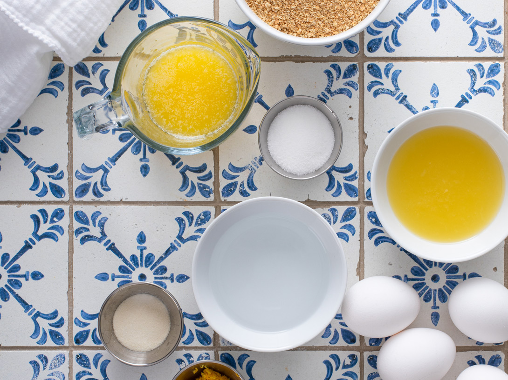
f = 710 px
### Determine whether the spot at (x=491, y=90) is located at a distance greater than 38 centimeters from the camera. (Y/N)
Y.

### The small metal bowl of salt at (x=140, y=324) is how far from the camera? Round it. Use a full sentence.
Measured from the camera, the small metal bowl of salt at (x=140, y=324) is 51 centimeters away.

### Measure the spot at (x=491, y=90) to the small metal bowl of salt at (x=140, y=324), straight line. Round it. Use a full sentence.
Measured point to point, the spot at (x=491, y=90) and the small metal bowl of salt at (x=140, y=324) are 30 centimeters apart.

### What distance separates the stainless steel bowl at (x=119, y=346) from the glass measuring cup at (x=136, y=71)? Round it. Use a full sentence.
The 3D distance between the stainless steel bowl at (x=119, y=346) and the glass measuring cup at (x=136, y=71) comes to 19 centimeters.

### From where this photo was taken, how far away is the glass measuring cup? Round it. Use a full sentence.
The camera is separated from the glass measuring cup by 47 centimeters.

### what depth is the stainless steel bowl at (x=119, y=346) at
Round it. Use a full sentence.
The photo places the stainless steel bowl at (x=119, y=346) at a depth of 51 centimeters.

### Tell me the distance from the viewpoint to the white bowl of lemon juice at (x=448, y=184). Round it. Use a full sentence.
The distance between the lens and the white bowl of lemon juice at (x=448, y=184) is 50 centimeters.

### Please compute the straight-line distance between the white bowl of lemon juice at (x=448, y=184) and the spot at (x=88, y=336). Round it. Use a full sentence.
Between the white bowl of lemon juice at (x=448, y=184) and the spot at (x=88, y=336), the distance is 28 centimeters.

